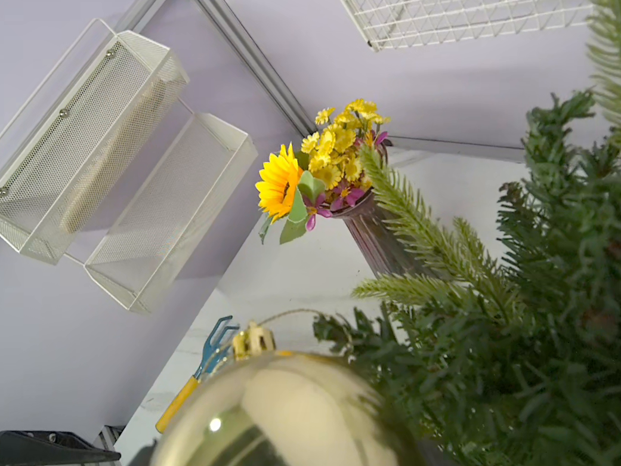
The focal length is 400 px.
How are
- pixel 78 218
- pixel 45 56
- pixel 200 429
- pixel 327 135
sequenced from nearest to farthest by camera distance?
1. pixel 200 429
2. pixel 327 135
3. pixel 78 218
4. pixel 45 56

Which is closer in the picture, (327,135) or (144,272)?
(327,135)

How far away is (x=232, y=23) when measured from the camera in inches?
29.09

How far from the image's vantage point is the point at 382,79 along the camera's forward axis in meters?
0.65

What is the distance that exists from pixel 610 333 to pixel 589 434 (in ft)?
0.07

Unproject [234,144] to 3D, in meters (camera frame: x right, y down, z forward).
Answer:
(-0.136, -0.144, 0.694)

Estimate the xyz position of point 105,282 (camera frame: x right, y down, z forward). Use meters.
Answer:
(-0.338, 0.076, 0.635)

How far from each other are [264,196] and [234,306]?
1.223ft

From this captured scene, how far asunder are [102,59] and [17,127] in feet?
0.52

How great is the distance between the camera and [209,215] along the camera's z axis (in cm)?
66.6

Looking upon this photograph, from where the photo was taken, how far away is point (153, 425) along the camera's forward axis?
2.315ft

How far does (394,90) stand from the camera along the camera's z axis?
0.66 metres

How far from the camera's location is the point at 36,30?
0.57m

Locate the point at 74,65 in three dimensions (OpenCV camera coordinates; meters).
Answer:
(-0.368, -0.241, 0.601)

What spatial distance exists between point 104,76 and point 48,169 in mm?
160

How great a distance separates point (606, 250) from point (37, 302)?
0.77 m

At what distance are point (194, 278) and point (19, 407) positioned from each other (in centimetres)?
36.9

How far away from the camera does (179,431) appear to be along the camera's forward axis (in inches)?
2.83

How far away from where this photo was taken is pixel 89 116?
1.996ft

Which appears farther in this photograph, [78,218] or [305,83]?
[305,83]

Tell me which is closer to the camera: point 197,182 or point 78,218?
point 78,218

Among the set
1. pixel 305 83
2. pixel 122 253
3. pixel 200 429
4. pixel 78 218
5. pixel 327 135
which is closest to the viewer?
pixel 200 429

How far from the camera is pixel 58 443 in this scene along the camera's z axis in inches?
10.97
